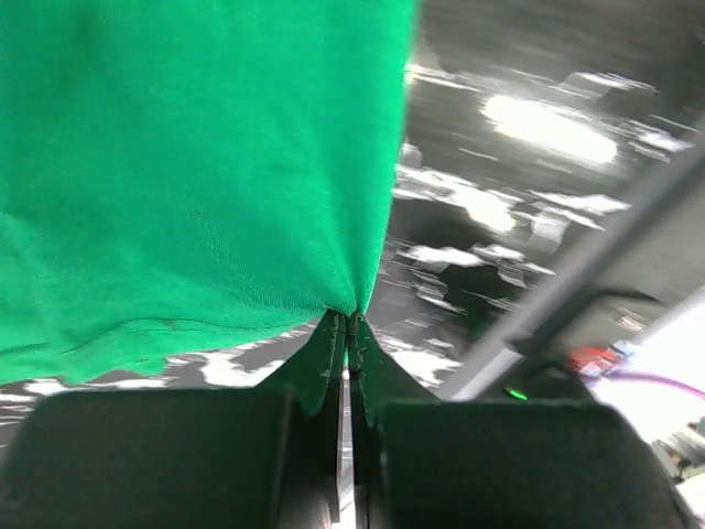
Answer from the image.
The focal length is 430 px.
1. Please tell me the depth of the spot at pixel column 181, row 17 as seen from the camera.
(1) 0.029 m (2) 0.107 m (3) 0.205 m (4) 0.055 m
2
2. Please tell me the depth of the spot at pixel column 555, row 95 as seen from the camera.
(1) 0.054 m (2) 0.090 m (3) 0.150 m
3
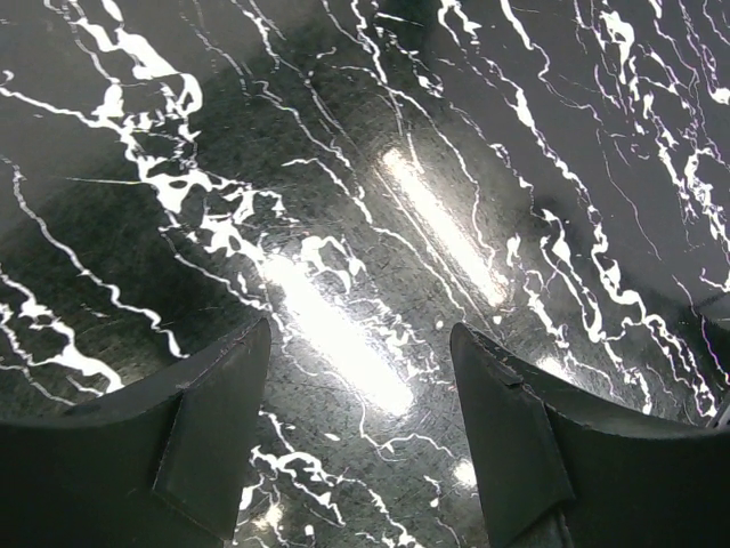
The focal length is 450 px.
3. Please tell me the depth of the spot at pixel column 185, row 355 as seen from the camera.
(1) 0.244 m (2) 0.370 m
1
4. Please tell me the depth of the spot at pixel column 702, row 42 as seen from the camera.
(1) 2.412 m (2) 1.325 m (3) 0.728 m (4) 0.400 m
4
